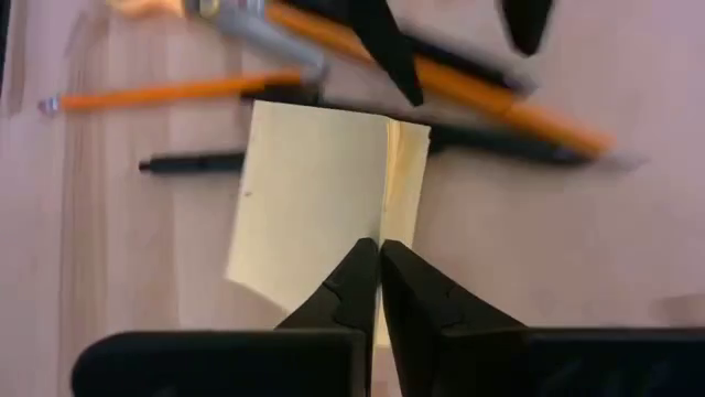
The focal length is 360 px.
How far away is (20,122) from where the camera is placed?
0.758 ft

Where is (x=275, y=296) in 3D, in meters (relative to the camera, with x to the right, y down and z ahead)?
(-0.030, 0.039, 0.143)

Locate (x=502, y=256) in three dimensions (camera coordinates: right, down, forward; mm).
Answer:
(53, 20, 124)

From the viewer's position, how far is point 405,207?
12.8cm

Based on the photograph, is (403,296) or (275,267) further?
(275,267)

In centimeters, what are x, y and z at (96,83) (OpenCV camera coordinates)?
(-15.4, -6.9, 21.5)

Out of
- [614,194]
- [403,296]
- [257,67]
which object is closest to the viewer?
[403,296]

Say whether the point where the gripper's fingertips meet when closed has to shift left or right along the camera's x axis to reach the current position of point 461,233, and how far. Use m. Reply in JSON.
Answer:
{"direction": "right", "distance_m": 0.029}

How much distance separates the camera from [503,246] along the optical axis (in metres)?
0.125

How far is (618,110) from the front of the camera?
4.80 inches

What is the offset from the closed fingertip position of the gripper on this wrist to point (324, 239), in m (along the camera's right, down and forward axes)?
(-0.020, -0.003, 0.022)

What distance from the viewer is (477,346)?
1.82 inches

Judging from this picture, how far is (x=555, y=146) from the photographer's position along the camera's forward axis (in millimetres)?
124

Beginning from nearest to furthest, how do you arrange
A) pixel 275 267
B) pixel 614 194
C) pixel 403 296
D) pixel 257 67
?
pixel 403 296 < pixel 614 194 < pixel 275 267 < pixel 257 67

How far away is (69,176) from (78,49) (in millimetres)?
87

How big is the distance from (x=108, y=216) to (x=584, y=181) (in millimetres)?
220

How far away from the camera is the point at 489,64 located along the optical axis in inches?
5.45

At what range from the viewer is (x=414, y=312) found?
0.071 meters

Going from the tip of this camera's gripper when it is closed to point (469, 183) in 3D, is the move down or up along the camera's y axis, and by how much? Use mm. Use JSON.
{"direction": "up", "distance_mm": 24}

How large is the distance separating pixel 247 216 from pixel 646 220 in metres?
0.144

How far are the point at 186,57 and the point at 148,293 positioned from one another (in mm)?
125

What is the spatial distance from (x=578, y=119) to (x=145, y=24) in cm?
23.2

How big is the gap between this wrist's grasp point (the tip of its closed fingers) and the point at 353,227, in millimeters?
21

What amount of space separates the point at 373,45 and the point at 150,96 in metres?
0.151

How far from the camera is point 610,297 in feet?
0.367

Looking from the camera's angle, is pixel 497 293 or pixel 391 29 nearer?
pixel 391 29

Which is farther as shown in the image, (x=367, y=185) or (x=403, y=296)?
(x=367, y=185)
